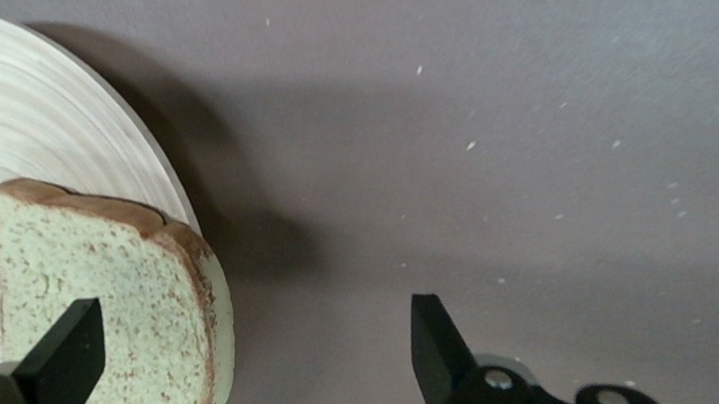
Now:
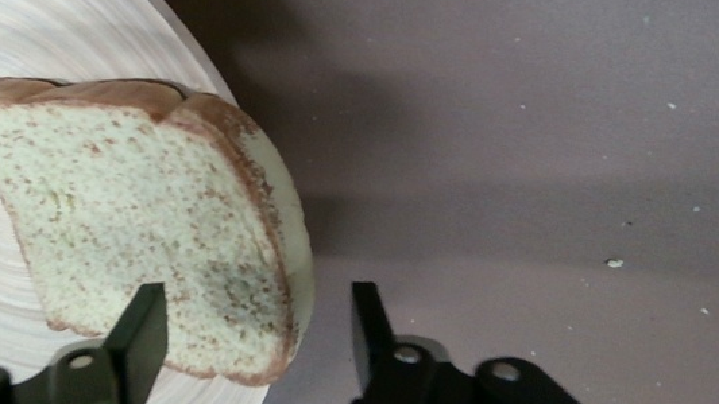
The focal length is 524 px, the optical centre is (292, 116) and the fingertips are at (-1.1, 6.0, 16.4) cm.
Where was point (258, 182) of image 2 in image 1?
[206, 292]
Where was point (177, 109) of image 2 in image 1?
[160, 232]
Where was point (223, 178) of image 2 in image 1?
[182, 286]
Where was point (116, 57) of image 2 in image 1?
[120, 182]
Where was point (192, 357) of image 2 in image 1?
out of view
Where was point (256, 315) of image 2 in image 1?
[186, 394]
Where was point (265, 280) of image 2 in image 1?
[197, 366]
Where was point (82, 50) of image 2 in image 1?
[95, 171]
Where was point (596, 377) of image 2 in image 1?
out of view
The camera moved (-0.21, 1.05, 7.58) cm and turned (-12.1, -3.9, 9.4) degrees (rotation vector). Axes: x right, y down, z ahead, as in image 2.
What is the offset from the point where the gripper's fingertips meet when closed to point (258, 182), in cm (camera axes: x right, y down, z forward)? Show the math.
In image 1: (206, 292)
Lens distortion: small
Without the rotation = (206, 292) rotated by (12.1, 3.9, -9.4) degrees = (265, 183)
Disparity in x = 265 − 258 = 7 px, too small to triangulate
Estimated depth ≈ 15.4 cm
Right of the camera = (x − centre x) × depth ÷ focal length = (258 − 292) × 15.4 ÷ 524 = -1.0 cm
Down from the camera = (y − centre y) × depth ÷ focal length = (182 − 116) × 15.4 ÷ 524 = 1.9 cm
Offset = (right, down, depth) − fingertips = (-1.0, 1.9, 15.4) − (-1.1, 6.0, 16.4) = (0.1, -4.1, -1.0) cm
Would the fingertips close on that exact spot? no
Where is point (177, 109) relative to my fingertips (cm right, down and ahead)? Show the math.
In image 1: (160, 232)
Lens distortion: small
Without the rotation = (160, 232) rotated by (12.1, 3.9, -9.4) degrees = (211, 135)
Disparity in x = 211 − 177 = 34 px
Pixels from centre = 211 − 292 = -81 px
Depth = (focal length × move right − pixels from centre × move ahead) ÷ disparity = (524 × (-0.21) − (-81) × 7.58) ÷ 34 = (-110.04 − (-613.98)) ÷ 34 = 503.94 ÷ 34 = 14.8 cm
Right of the camera = (x − centre x) × depth ÷ focal length = (177 − 292) × 14.8 ÷ 524 = -3.2 cm
Down from the camera = (y − centre y) × depth ÷ focal length = (109 − 116) × 14.8 ÷ 524 = -0.2 cm
Offset = (right, down, depth) − fingertips = (-3.2, -0.2, 14.8) − (-1.1, 6.0, 16.4) = (-2.1, -6.2, -1.6) cm
Would the fingertips close on that exact spot? no
